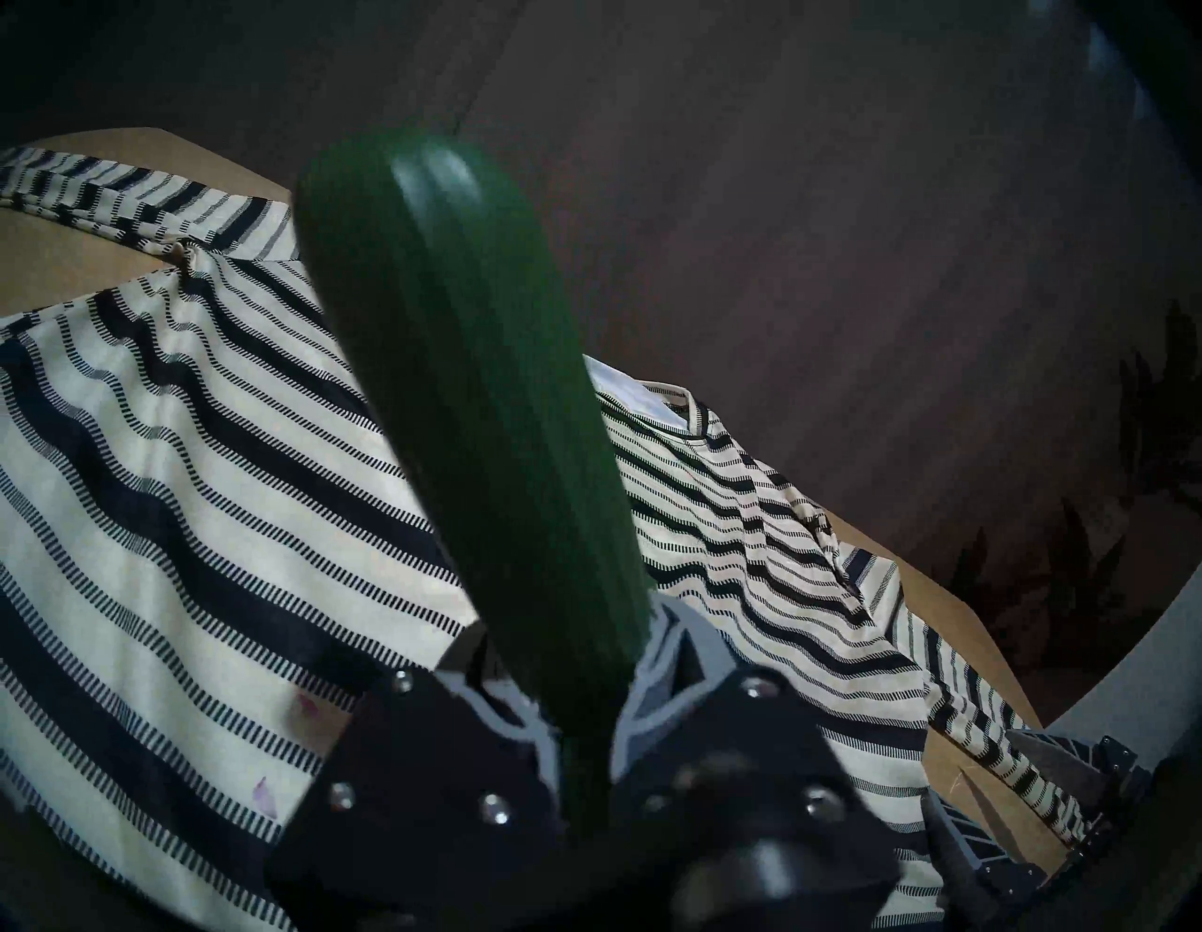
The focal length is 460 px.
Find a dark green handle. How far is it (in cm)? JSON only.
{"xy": [423, 247], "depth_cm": 5.4}
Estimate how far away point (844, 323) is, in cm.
94.9
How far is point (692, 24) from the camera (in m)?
0.730
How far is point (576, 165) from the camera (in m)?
0.874
